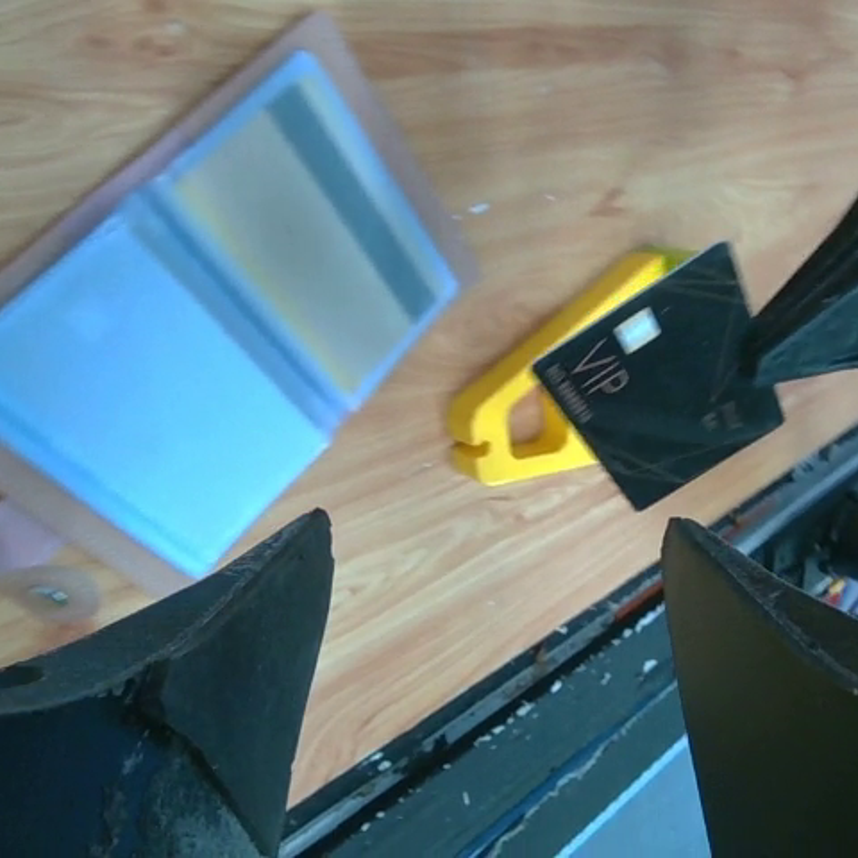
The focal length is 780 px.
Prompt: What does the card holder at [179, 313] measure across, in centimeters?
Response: Looks like 10.0 cm.

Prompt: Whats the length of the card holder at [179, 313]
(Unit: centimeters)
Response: I'd guess 15.6 cm.

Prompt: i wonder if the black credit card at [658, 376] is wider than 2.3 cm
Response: Yes

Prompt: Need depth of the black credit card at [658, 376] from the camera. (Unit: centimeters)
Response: Estimated at 19.5 cm.

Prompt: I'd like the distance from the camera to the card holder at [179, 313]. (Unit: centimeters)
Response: It's about 21.5 cm away.

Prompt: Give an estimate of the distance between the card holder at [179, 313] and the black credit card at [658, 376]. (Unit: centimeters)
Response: I'd say 13.2 cm.

